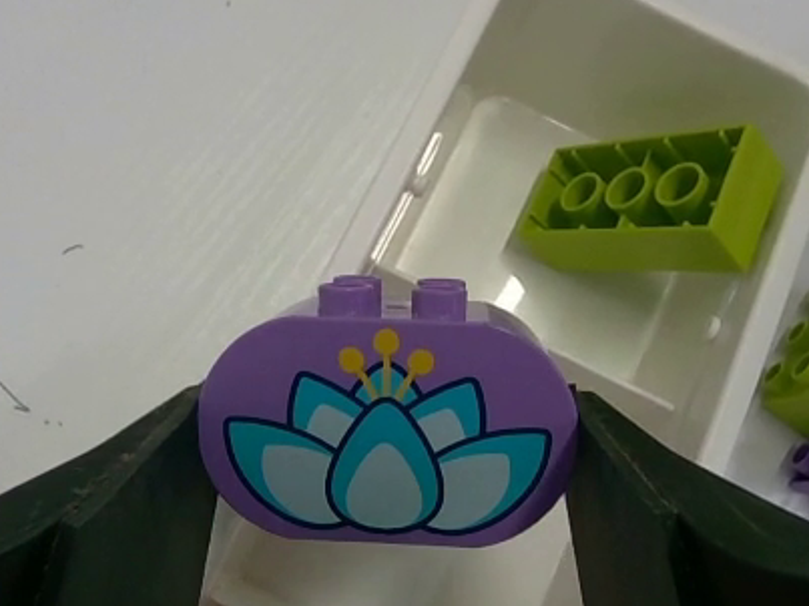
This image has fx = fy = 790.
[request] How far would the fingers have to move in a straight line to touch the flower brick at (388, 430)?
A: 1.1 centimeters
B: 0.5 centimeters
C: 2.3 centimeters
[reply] C
